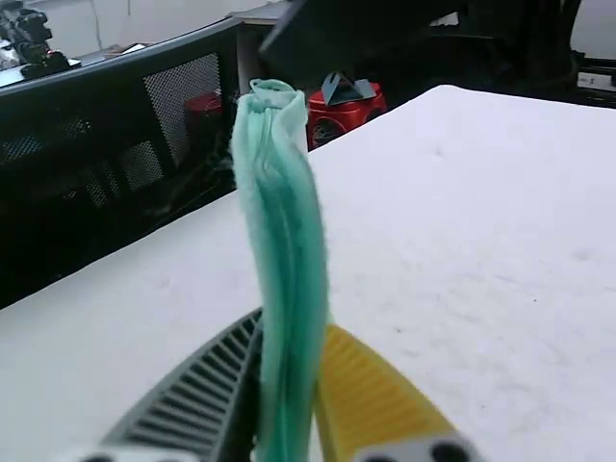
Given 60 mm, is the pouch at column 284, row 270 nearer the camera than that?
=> nope
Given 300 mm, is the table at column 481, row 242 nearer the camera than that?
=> nope
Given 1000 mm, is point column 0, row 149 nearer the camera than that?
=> yep
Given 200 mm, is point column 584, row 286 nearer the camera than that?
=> nope
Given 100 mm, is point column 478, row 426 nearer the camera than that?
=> nope
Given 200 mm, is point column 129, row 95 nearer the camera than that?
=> nope
